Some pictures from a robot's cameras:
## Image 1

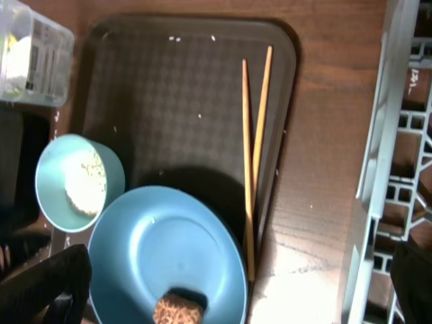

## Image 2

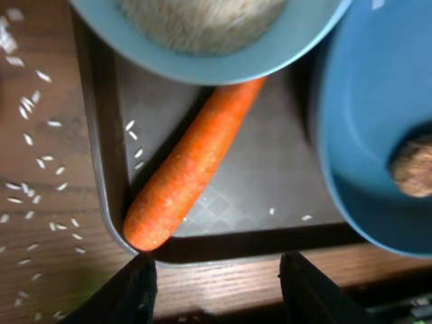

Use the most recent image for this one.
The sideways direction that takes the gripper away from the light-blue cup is left.
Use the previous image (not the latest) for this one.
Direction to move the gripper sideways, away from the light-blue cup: right.
